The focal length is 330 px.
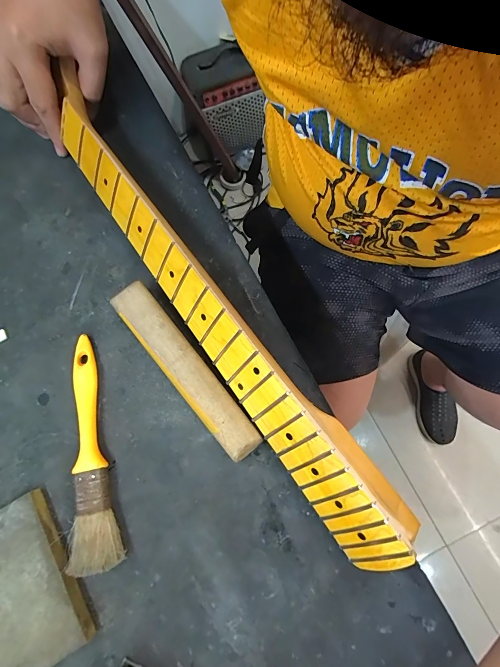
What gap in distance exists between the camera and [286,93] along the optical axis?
0.31 metres

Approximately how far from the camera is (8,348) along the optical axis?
31.9cm

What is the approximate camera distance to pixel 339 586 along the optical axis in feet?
0.83

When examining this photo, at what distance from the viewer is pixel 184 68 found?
1023mm

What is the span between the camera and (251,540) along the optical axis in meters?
0.27

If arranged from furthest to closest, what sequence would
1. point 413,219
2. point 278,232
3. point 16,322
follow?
1. point 278,232
2. point 413,219
3. point 16,322

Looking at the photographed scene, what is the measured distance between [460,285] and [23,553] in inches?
22.62

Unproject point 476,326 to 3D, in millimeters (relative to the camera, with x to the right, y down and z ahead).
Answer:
(336, -11, 488)

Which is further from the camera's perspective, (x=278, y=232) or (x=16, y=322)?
(x=278, y=232)

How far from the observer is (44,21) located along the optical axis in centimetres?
28.8

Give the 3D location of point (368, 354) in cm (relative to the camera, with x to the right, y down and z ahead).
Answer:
(17.1, 3.1, 47.8)

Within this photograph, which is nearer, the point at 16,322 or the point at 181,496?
the point at 181,496

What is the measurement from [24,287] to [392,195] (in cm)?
39.1

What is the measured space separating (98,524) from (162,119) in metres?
0.41

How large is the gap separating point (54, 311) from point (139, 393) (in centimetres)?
12.1

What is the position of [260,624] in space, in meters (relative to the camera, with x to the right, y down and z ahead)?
(0.008, 0.221, 0.251)

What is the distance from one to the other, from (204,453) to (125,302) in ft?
0.49

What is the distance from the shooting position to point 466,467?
1.00 m

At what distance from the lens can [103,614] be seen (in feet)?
0.86

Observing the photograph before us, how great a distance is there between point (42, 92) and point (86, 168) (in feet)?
0.25

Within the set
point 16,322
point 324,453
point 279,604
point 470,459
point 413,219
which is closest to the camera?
point 324,453

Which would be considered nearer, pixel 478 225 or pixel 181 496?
pixel 181 496

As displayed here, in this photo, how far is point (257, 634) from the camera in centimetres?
25.0
